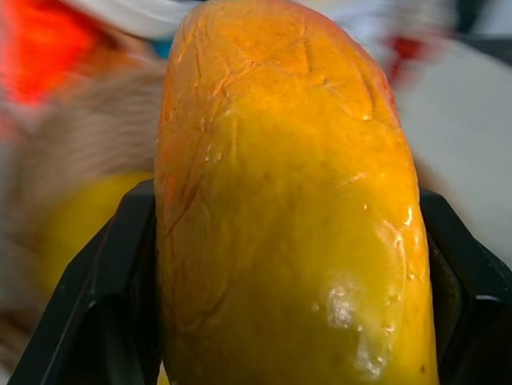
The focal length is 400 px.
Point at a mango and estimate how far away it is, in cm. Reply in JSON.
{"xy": [293, 255], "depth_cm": 5.4}
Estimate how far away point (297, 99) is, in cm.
6.2
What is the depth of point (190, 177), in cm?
6.1
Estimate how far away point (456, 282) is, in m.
0.061
